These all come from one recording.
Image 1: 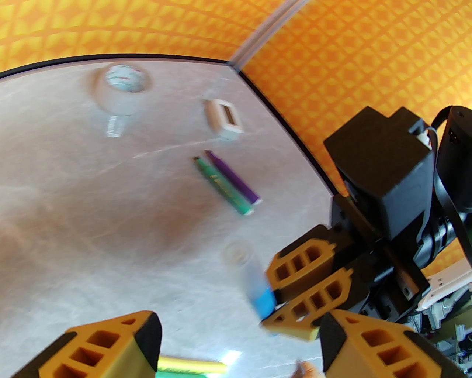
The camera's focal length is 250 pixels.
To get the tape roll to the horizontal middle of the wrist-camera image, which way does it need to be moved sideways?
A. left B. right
B. right
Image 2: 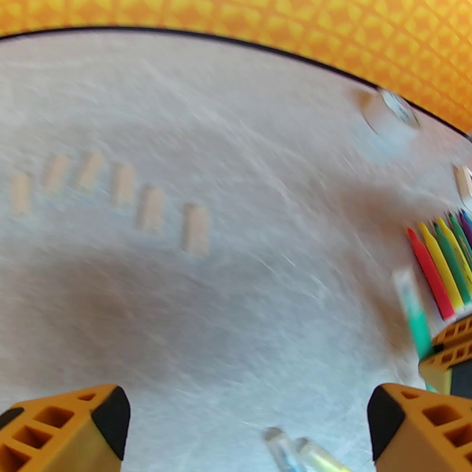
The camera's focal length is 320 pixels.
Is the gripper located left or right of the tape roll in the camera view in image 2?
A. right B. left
B. left
